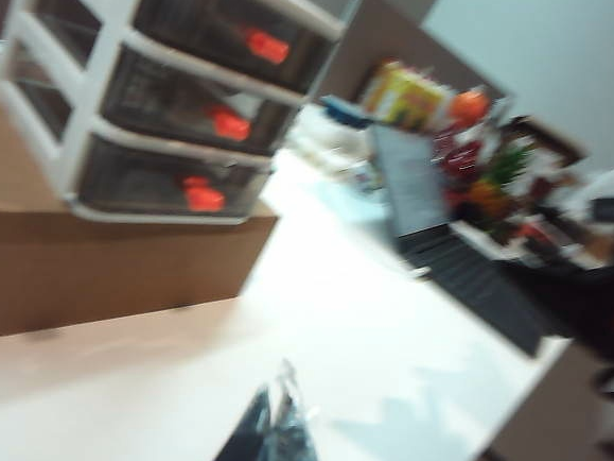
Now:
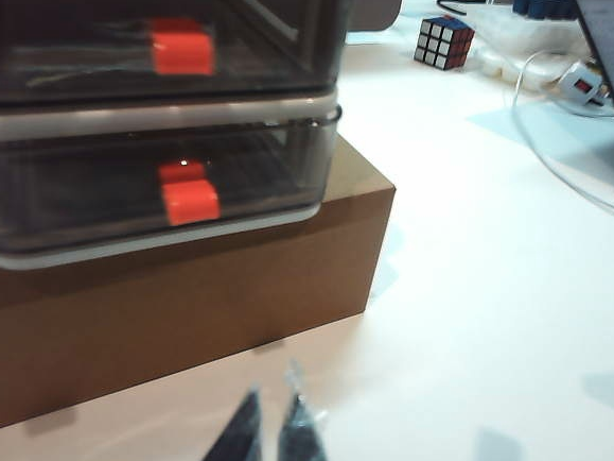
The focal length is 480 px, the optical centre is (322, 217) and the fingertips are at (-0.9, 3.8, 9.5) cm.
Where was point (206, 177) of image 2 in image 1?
[210, 188]
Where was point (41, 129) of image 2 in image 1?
[152, 147]
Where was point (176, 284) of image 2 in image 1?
[154, 251]
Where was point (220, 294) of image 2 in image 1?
[172, 264]
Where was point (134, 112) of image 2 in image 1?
[192, 148]
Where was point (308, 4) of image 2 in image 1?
[264, 110]
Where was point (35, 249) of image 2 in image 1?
[110, 209]
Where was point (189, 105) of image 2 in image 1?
[216, 151]
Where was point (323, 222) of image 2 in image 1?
[241, 229]
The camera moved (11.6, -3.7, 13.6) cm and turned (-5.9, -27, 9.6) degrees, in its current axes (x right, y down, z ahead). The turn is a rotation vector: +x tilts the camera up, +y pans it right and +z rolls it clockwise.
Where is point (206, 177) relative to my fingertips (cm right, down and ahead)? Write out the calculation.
Same point in image 1: (210, 188)
Lens distortion: small
With the camera's turn undone = (210, 188) rotated by (5.9, 27, -9.6) degrees = (432, 137)
Disparity in x = 432 - 206 = 226 px
Pixels from centre = 432 - 322 = 110 px
Depth = (focal length * move right - pixels from centre * move ahead) / disparity = (480 * 11.6 - 110 * 13.6) / 226 = (5568 - 1496) / 226 = 4072 / 226 = 18.0 cm
Right of the camera = (x - centre x) * depth / focal length = (206 - 322) * 18.0 / 480 = -4.3 cm
Down from the camera = (y - centre y) * depth / focal length = (177 - 217) * 18.0 / 480 = -1.5 cm
Offset = (right, down, depth) - fingertips = (-4.3, -1.5, 18.0) - (-0.9, 3.8, 9.5) = (-3.4, -5.3, 8.5) cm
Would closing now pinch that exact spot? no
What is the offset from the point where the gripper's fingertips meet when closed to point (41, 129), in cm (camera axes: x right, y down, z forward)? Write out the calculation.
Same point in image 1: (152, 147)
Lens distortion: small
With the camera's turn undone = (152, 147) rotated by (5.9, 27, -9.6) degrees = (370, 110)
Disparity in x = 370 - 41 = 329 px
Pixels from centre = 370 - 322 = 48 px
Depth = (focal length * move right - pixels from centre * move ahead) / disparity = (480 * 11.6 - 48 * 13.6) / 329 = (5568 - 652.8) / 329 = 4915.2 / 329 = 14.9 cm
Right of the camera = (x - centre x) * depth / focal length = (41 - 322) * 14.9 / 480 = -8.7 cm
Down from the camera = (y - centre y) * depth / focal length = (129 - 217) * 14.9 / 480 = -2.7 cm
Offset = (right, down, depth) - fingertips = (-8.7, -2.7, 14.9) - (-0.9, 3.8, 9.5) = (-7.8, -6.5, 5.4) cm
Would closing now pinch that exact spot? no
